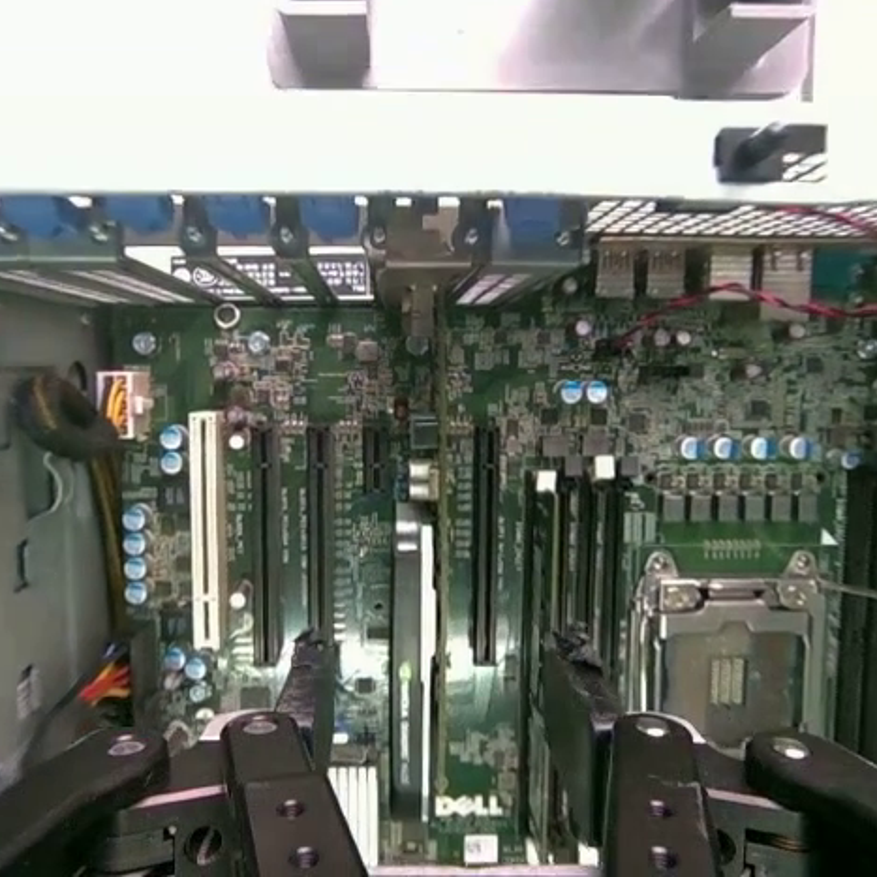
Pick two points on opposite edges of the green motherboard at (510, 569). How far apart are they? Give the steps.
True size ≈ 27.2 cm
Opposite edges: (128, 594), (846, 548)
Size in pixels = sqrt((846 - 128)^2 + (594 - 548)^2) = 719 px
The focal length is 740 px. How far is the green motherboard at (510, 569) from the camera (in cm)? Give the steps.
Distance from the camera = focal length * true size / size in pixels = 740 * 27.2 / 719 = 28.0 cm
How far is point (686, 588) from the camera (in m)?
0.279
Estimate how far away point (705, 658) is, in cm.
28.3
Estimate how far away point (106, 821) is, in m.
0.085
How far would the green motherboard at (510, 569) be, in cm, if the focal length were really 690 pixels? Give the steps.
Distance from the camera = focal length * true size / size in pixels = 690 * 27.2 / 719 = 26.1 cm
